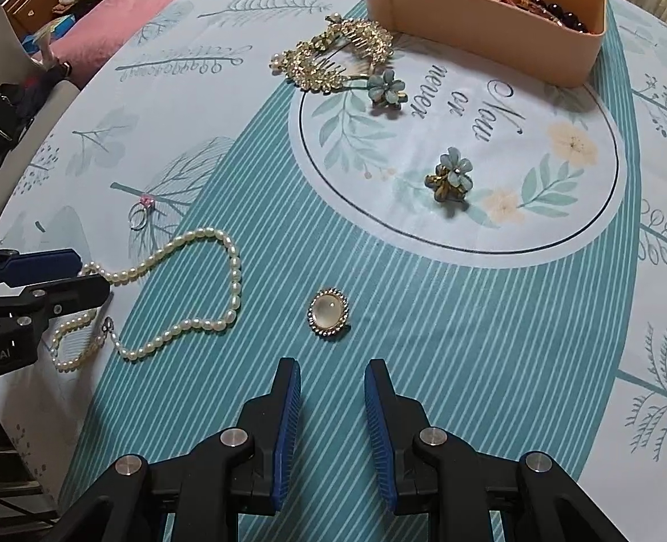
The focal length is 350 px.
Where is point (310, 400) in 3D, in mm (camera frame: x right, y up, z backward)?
(-9, -53, -136)

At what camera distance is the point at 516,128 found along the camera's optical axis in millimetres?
163

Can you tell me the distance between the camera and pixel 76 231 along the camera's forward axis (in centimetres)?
20.2

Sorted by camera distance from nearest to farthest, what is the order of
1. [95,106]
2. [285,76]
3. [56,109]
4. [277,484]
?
1. [277,484]
2. [285,76]
3. [95,106]
4. [56,109]

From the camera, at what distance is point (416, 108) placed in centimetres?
17.9

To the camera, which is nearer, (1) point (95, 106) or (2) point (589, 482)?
(2) point (589, 482)

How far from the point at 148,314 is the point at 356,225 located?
116 mm

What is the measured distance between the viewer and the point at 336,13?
0.224 metres

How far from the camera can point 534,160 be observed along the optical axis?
0.155 metres

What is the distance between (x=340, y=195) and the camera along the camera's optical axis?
0.167 m

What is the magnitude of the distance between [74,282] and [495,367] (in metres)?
0.204

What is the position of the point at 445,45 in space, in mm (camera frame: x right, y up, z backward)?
(77, 157, -197)

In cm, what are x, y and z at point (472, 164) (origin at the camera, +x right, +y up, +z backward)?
(6.9, 5.4, -16.0)

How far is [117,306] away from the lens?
0.561ft

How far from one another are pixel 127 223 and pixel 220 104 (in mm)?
101

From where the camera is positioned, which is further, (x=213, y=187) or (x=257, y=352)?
(x=213, y=187)

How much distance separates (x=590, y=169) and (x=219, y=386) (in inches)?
8.63

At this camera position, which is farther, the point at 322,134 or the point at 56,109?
the point at 56,109

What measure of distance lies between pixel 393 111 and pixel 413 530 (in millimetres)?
205

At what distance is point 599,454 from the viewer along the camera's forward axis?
0.102 meters

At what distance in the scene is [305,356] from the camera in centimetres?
14.3

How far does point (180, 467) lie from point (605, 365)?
0.536 ft

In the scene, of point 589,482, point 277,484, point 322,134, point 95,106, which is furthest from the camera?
point 95,106
